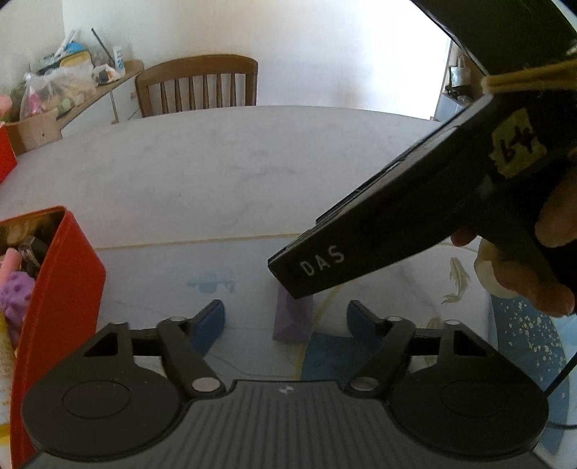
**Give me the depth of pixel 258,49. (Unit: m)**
~0.838 m

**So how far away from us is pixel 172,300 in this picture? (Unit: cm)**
~17.1 cm

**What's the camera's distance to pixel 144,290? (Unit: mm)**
~174 mm

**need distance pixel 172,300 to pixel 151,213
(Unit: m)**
~0.102 m

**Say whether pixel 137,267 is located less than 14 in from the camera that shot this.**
Yes

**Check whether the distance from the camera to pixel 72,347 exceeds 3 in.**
Yes

